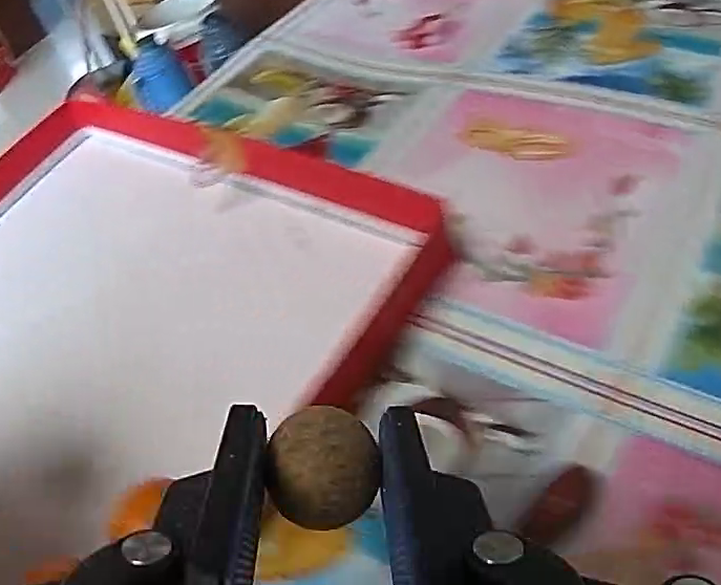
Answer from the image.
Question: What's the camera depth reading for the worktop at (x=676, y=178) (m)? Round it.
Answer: 0.24 m

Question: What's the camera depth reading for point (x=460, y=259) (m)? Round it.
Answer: 0.25 m

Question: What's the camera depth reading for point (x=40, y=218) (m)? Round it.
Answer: 0.33 m

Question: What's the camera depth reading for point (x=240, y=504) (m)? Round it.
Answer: 0.09 m

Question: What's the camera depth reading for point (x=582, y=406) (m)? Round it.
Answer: 0.19 m

